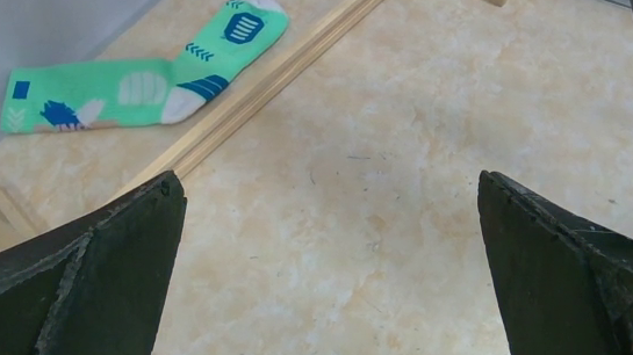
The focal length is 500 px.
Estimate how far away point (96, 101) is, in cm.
58.3
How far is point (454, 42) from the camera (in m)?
0.637
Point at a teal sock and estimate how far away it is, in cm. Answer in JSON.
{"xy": [117, 93], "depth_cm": 58.4}
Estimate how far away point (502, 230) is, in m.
0.128
